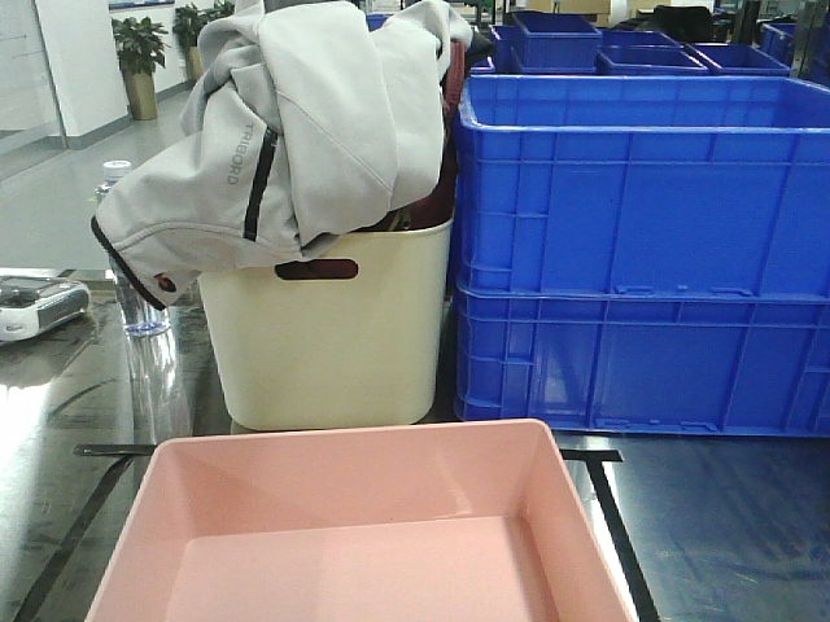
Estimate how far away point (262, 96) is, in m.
0.469
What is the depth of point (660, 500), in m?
0.603
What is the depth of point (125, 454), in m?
0.663
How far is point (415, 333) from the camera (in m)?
0.631
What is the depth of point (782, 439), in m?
0.673
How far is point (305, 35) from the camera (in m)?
0.509
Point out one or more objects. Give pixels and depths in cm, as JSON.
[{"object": "pink plastic bin", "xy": [486, 516], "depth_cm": 57.4}, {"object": "grey jacket", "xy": [302, 126], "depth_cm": 45.9}, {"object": "clear water bottle", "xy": [144, 318], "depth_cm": 86.7}, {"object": "white handheld device", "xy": [31, 306], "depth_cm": 82.9}, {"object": "cream plastic basket", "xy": [348, 333], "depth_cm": 62.6}]
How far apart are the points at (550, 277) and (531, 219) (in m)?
0.062
